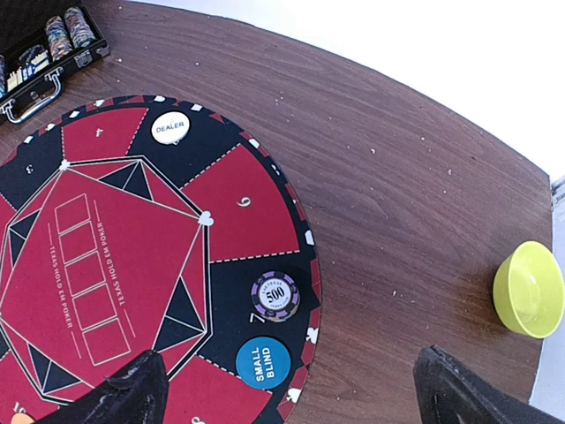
1. How far away does the spot at (466, 202) sit from the point where this was shot?
The camera is 342 mm from the spot at (466, 202).
2. So how far away from us is the spot at (173, 179) in this picture?
Approximately 310 mm.
3. what is distance of the spot at (459, 370) to the camera
The depth is 69 mm.
4. Which is nearer in depth, the spot at (289, 148) or the spot at (107, 383)?
The spot at (107, 383) is closer to the camera.
